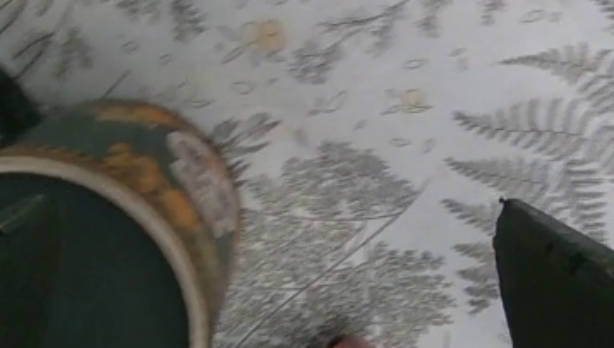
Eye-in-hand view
Along the camera's depth axis, how much farther is the spot at pixel x=314, y=0 than the spot at pixel x=155, y=252 (millimeters)? Use a full sentence. The spot at pixel x=314, y=0 is more remote from the camera than the spot at pixel x=155, y=252 by 91 mm.
Along the camera's depth axis, how much farther is the spot at pixel x=223, y=156 than the spot at pixel x=98, y=259 (millimeters)? Use a full sentence. The spot at pixel x=223, y=156 is more remote from the camera than the spot at pixel x=98, y=259 by 106 mm.
Along the camera's depth axis, how much farther is the spot at pixel x=467, y=90 than the spot at pixel x=146, y=331 (millimeters)? Use a full sentence. The spot at pixel x=467, y=90 is more remote from the camera than the spot at pixel x=146, y=331 by 95 mm.
How far is the spot at pixel x=98, y=259 to the spot at pixel x=314, y=0 (millimeters)? Use a full sentence. From the spot at pixel x=98, y=259 to the spot at pixel x=314, y=0 it is 145 mm.
how far away is the spot at pixel x=223, y=156 from the spot at pixel x=155, y=252
Answer in millimeters. Use a full sentence. The segment joining the spot at pixel x=155, y=252 and the spot at pixel x=223, y=156 has a length of 111 mm.
How far away from the viewer does the spot at pixel x=105, y=343 sit (millimeters)? Tell me briefly. The spot at pixel x=105, y=343 sits 213 mm from the camera.
